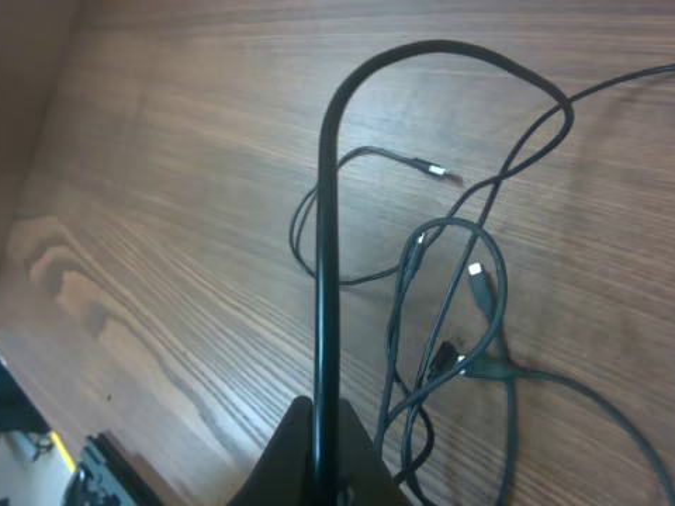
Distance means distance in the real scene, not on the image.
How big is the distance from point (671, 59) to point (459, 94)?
0.124 meters

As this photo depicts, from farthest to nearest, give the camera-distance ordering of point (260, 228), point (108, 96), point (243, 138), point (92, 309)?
point (108, 96), point (92, 309), point (243, 138), point (260, 228)

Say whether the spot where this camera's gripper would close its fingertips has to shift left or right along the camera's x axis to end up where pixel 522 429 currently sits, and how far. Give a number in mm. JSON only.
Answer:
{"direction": "right", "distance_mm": 116}

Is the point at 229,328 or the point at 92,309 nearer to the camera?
the point at 229,328

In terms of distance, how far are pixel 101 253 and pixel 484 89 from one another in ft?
1.562

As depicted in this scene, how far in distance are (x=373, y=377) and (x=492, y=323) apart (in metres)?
0.097

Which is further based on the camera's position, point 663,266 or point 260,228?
point 260,228

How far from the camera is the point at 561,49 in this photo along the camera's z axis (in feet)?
0.982

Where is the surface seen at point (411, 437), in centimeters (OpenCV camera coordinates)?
(5.1, 12.8, 31.7)

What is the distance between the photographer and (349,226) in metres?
0.367

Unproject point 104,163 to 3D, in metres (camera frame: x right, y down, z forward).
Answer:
(-0.303, -0.116, 0.582)

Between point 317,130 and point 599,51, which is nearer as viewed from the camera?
point 599,51

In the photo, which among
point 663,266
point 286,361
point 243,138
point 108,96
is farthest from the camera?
point 108,96

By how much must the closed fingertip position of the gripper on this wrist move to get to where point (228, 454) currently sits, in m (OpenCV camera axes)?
(-0.095, 0.147, 0.311)

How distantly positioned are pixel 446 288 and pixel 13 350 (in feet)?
2.167

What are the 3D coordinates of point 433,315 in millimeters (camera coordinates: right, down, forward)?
(67, 44, 321)

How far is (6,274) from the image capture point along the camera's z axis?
0.697 meters

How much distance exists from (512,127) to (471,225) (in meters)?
0.071

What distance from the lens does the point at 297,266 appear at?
1.281ft

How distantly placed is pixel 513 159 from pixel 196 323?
32.3 cm

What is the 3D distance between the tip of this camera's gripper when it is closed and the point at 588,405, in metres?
0.231

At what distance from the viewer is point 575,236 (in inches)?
11.03

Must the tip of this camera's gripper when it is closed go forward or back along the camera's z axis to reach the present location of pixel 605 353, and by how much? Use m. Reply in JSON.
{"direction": "forward", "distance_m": 0.169}

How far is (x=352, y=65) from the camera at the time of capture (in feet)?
1.275

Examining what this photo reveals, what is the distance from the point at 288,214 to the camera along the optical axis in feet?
1.322

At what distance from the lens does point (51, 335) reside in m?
0.600

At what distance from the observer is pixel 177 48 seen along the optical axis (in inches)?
20.82
